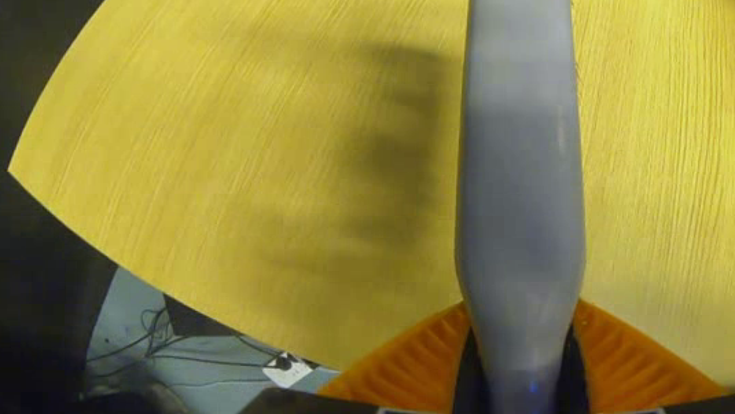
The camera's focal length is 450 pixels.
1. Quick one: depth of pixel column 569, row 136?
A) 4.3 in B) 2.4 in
A) 4.3 in
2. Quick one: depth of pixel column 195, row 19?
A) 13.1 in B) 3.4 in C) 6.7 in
A) 13.1 in
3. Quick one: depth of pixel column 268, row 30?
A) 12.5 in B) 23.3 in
A) 12.5 in
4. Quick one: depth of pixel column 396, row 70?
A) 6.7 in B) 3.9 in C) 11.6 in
C) 11.6 in
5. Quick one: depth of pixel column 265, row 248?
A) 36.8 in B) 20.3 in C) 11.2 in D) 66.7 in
C) 11.2 in
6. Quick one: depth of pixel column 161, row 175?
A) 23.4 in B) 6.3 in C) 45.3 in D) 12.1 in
D) 12.1 in
